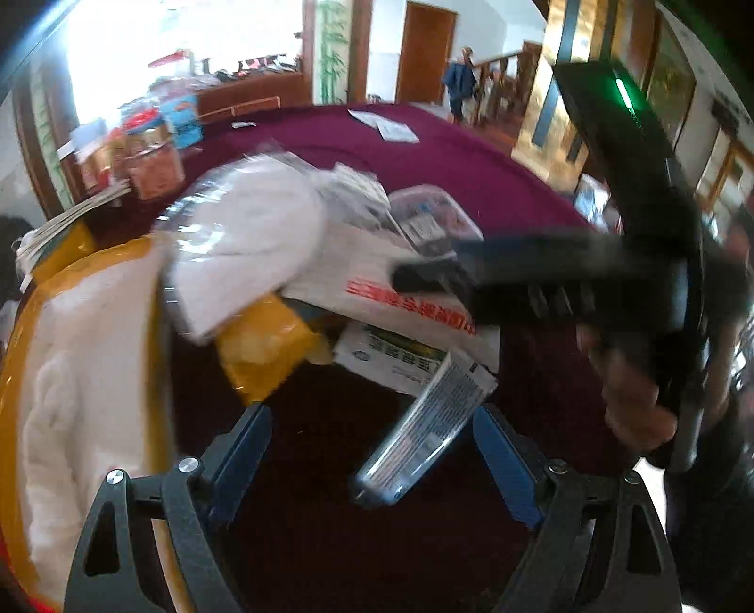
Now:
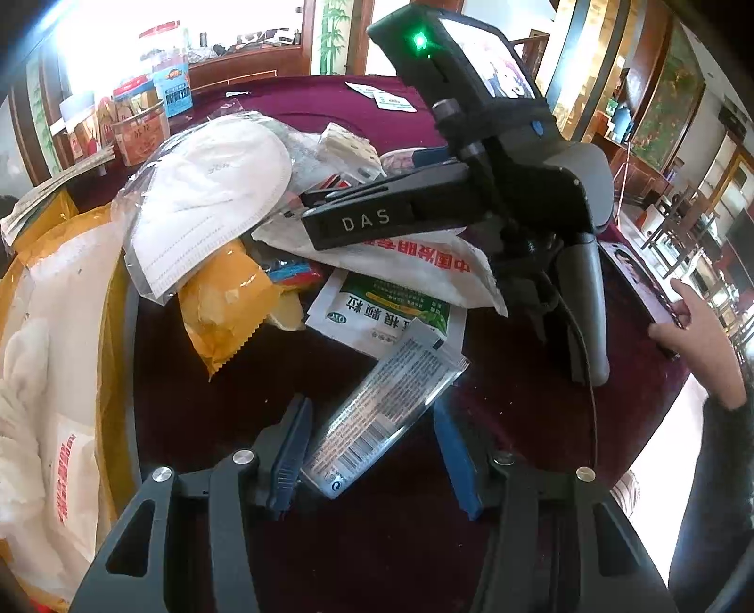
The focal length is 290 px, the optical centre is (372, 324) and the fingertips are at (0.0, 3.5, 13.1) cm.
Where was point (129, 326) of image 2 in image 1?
[166, 362]
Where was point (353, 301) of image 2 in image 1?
[375, 341]
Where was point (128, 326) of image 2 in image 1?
[165, 362]
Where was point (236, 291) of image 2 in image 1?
[276, 336]
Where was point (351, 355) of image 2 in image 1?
[374, 387]
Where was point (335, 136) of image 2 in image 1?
[345, 176]
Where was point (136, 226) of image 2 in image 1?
[174, 267]
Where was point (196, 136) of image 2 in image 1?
[226, 180]
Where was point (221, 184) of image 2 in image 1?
[259, 232]
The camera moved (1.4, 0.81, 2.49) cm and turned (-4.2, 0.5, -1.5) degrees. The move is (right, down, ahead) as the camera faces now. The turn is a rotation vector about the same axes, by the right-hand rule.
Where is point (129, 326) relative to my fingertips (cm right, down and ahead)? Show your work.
Same point in image 1: (166, 362)
Lens distortion: too large to triangulate
Depth by eye ≈ 12.8 cm
Right of the camera ≈ -14.5 cm
Down from the camera ≈ 0.1 cm
Offset = (right, down, depth) − fingertips = (-14.5, 0.1, 12.8) − (0.0, 3.5, 13.1) = (-14.5, -3.4, -0.3) cm
Between the fingers? no
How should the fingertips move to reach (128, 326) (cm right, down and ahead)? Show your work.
Same point in image 1: (165, 362)
Lens distortion: too large to triangulate
Depth by eye ≈ 12.6 cm
Right of the camera ≈ -14.4 cm
Down from the camera ≈ 0.1 cm
Offset = (right, down, depth) − fingertips = (-14.4, 0.1, 12.6) − (0.0, 3.5, 13.1) = (-14.4, -3.4, -0.5) cm
Between the fingers? no
